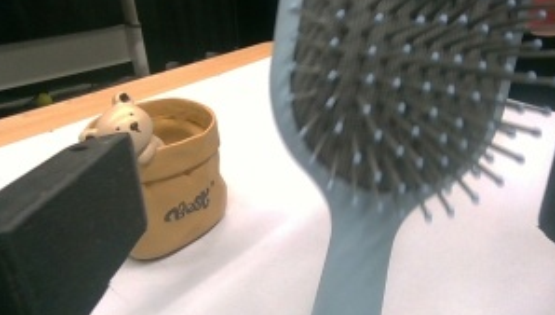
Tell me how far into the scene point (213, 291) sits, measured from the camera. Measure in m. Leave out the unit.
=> 0.24
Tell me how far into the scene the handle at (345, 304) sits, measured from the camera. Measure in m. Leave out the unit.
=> 0.12
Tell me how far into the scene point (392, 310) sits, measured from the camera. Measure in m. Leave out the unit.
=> 0.23
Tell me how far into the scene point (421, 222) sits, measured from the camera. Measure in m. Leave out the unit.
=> 0.29
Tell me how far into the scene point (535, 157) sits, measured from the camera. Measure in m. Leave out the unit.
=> 0.37
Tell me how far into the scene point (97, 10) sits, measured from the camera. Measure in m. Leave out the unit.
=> 1.71
